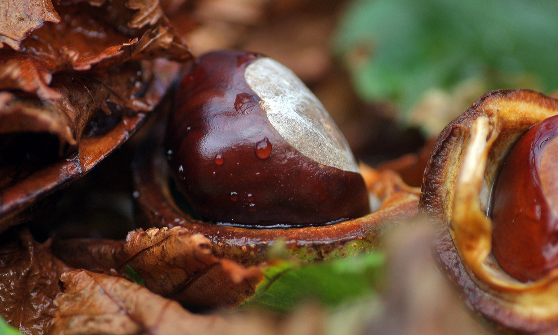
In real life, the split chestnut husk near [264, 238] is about 46 millimetres long.
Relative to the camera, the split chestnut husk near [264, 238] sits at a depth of 91 millimetres.
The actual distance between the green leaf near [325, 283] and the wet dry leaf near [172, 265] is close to 24 millimetres.
